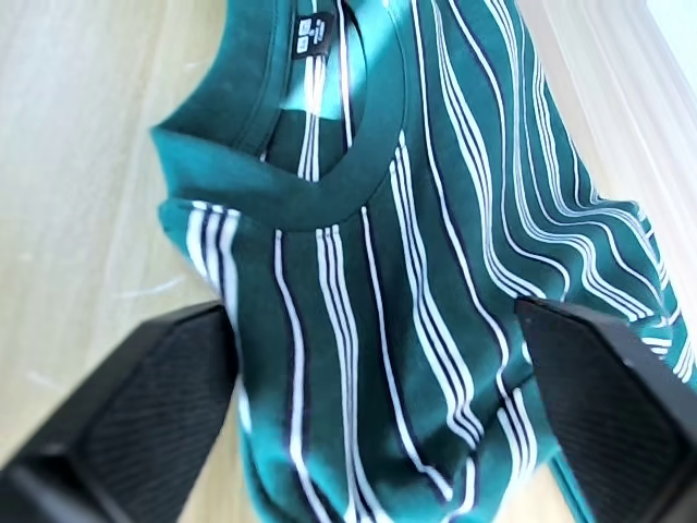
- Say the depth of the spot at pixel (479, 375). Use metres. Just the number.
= 0.111
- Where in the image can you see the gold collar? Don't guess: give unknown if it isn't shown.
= unknown
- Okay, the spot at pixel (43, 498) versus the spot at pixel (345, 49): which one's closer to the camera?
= spot at pixel (43, 498)
